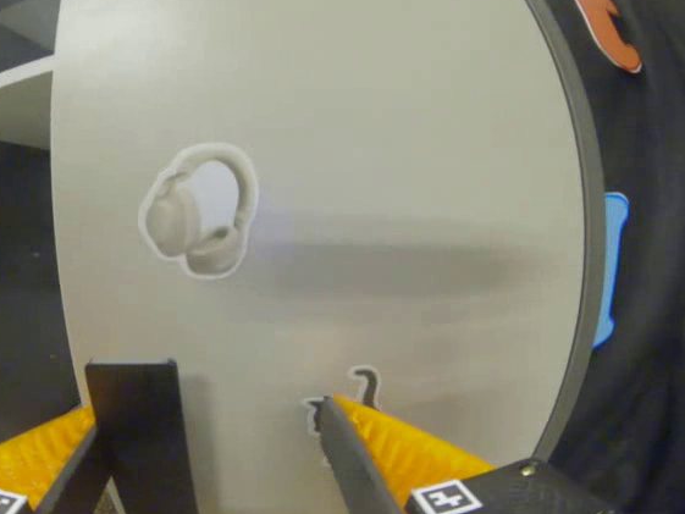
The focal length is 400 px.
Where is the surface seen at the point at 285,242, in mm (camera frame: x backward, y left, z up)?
(-159, 23, 7)

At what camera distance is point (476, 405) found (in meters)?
0.185

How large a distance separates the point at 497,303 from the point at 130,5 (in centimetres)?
24.5

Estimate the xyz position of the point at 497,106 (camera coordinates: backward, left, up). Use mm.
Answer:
(-172, -83, 80)

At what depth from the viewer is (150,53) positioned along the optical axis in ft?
0.462

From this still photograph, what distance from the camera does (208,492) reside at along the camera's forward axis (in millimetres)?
164

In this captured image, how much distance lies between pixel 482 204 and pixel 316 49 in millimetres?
108

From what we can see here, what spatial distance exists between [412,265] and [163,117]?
0.428 ft

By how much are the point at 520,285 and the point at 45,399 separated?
0.542m

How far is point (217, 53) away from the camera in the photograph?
0.481 ft

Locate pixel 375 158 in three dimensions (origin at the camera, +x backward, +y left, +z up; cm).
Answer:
(-16.3, -1.6, 4.7)

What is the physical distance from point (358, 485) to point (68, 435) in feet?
0.317

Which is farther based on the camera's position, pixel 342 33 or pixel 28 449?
pixel 342 33

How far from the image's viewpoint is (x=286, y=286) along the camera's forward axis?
161 mm

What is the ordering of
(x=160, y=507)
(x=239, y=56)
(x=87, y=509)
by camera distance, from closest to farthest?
(x=87, y=509)
(x=160, y=507)
(x=239, y=56)

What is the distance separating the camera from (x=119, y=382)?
0.362 ft

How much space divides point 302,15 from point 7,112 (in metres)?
0.303

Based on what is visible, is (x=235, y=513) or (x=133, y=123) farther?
(x=235, y=513)

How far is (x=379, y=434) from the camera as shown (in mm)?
126

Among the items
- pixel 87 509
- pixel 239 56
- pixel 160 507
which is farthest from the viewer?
pixel 239 56

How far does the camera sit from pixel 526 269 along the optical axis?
0.182 meters

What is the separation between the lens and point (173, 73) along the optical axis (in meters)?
0.144

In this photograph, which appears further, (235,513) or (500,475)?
(235,513)
